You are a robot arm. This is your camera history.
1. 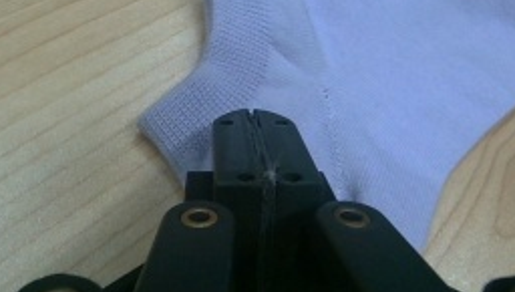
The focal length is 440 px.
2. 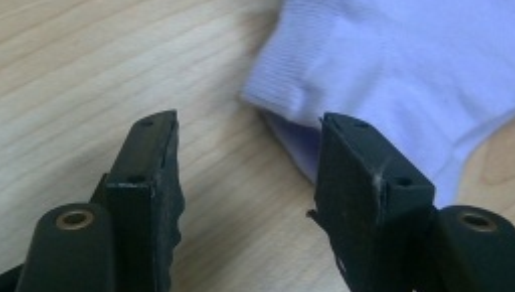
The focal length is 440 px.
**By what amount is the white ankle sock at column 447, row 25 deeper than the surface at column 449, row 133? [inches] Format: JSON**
{"estimate_in": 1.0}

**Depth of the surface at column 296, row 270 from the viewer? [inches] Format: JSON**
{"estimate_in": 5.0}

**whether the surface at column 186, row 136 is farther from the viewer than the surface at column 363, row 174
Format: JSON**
{"estimate": true}

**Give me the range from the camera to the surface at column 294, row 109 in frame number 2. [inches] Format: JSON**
{"estimate_in": 4.7}

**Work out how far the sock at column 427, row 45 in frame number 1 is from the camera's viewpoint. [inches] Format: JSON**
{"estimate_in": 5.8}

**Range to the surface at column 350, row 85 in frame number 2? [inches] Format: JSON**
{"estimate_in": 5.1}

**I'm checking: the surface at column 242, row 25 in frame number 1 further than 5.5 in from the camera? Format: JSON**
{"estimate": false}

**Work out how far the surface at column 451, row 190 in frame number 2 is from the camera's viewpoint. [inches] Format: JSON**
{"estimate_in": 5.6}

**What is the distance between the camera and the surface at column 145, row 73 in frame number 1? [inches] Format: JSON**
{"estimate_in": 4.7}

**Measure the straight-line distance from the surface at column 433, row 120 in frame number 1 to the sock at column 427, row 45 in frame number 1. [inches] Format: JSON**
{"estimate_in": 1.1}

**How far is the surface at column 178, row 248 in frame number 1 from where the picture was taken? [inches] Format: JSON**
{"estimate_in": 2.5}

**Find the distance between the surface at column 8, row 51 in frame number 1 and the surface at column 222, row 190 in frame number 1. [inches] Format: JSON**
{"estimate_in": 3.2}

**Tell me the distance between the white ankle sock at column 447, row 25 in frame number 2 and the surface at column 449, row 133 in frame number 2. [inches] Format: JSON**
{"estimate_in": 2.0}

